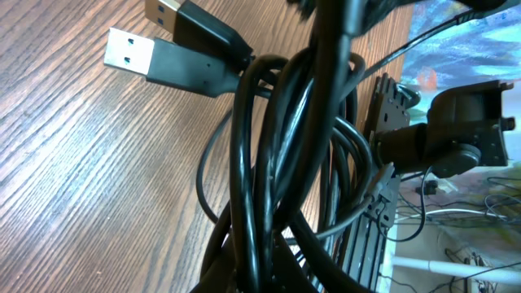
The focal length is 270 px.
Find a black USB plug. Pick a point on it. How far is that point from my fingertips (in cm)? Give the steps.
Where the fingertips would meet: pixel (258, 240), depth ≈ 9.5 cm
Black USB plug: pixel (176, 67), depth ≈ 9.7 cm
Ahead = object depth − fingertip depth = 9.7 − 9.5 = 0.2 cm
Right of the fingertips ≈ -3.0 cm
Down from the fingertips ≈ -6.3 cm
Total distance = √(ahead² + right² + down²) = √(0.2² + (-3.0)² + (-6.3)²) = 7.0 cm
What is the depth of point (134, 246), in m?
0.228
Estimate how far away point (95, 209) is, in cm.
22.0
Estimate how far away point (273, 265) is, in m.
0.071
